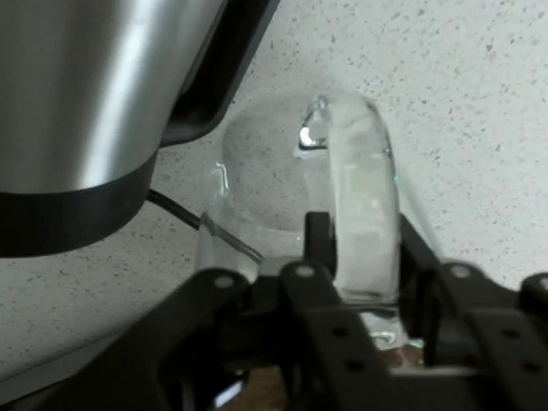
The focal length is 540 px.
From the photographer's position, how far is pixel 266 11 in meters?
0.264

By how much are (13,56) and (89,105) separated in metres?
0.030

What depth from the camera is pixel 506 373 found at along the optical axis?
0.089 m

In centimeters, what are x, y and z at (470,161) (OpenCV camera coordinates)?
(12.0, -2.7, 33.4)

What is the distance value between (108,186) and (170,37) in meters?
0.064

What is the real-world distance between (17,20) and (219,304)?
0.108 meters

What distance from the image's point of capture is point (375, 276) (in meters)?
0.154

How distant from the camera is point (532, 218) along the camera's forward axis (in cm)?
35.9

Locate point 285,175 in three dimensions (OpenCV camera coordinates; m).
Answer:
(0.007, -0.019, 0.334)

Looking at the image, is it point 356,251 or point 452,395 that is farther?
point 356,251

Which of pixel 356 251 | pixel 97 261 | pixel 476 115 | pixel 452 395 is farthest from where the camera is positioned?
pixel 97 261

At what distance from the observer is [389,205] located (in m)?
0.163

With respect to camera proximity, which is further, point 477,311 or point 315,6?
point 315,6

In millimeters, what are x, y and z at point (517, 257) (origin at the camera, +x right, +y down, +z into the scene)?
(166, 36, 377)

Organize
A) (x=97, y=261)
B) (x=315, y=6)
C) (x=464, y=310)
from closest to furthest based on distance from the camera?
(x=464, y=310) → (x=315, y=6) → (x=97, y=261)

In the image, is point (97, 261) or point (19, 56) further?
point (97, 261)

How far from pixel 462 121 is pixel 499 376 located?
25.3 centimetres

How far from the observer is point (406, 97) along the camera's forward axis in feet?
1.017

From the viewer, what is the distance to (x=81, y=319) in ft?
1.299

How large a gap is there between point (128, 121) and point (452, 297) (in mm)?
133

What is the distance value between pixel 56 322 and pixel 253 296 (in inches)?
12.60

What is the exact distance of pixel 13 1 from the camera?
152mm

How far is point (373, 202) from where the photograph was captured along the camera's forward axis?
16.3cm
